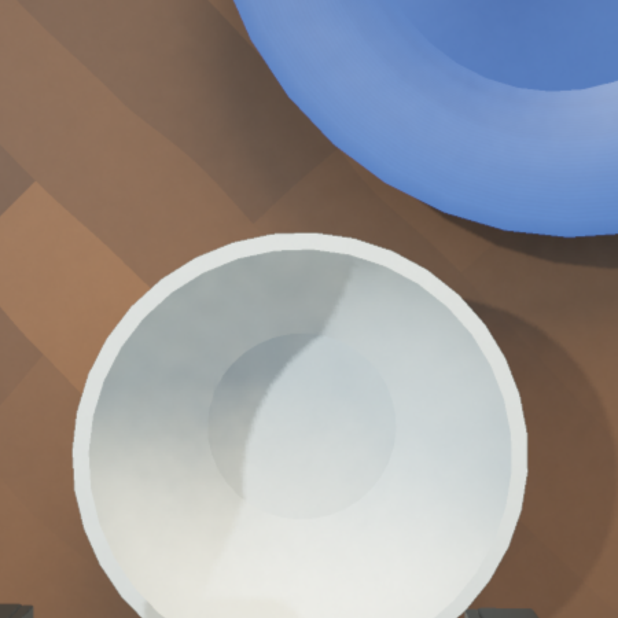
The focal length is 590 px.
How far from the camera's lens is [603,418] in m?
0.146

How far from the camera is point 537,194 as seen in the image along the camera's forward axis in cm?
12.9

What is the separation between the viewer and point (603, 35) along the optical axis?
138mm

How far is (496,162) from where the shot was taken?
131 mm

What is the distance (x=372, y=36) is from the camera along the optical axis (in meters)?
0.133

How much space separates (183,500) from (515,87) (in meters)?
0.123

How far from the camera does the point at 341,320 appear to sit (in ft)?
0.450

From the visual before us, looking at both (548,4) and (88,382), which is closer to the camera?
(88,382)

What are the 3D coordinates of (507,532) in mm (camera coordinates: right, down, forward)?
(39, 43, 114)

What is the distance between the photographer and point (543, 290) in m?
0.145

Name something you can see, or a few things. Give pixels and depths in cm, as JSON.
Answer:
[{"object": "bowl", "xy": [300, 456], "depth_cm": 14.2}]

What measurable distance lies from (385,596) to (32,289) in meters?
0.108

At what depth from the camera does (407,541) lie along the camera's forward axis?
0.434ft

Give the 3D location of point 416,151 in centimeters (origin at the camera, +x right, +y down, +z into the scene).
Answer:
(2.3, -3.4, 12.9)

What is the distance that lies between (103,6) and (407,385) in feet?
0.374

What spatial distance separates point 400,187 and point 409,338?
33mm
